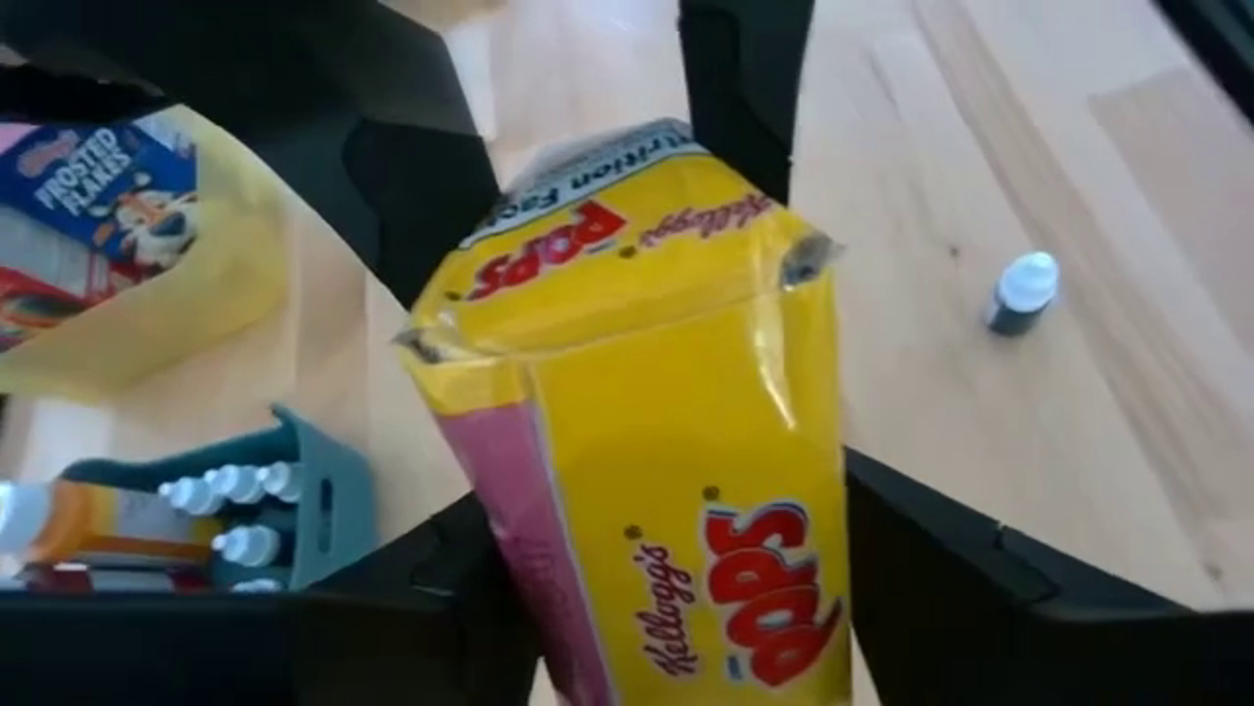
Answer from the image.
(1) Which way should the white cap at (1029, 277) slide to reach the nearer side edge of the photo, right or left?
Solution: right
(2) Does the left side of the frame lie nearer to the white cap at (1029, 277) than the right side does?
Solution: no
